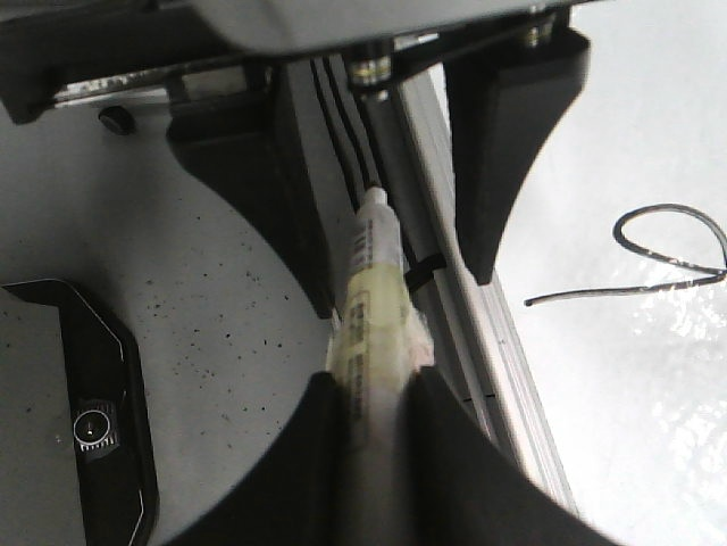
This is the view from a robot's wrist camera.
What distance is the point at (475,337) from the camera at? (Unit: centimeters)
around 30.9 cm
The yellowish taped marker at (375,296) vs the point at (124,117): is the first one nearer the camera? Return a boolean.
true
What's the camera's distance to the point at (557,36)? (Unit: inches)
around 4.2 in
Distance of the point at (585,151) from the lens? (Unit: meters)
around 0.282 m
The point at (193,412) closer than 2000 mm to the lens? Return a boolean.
true
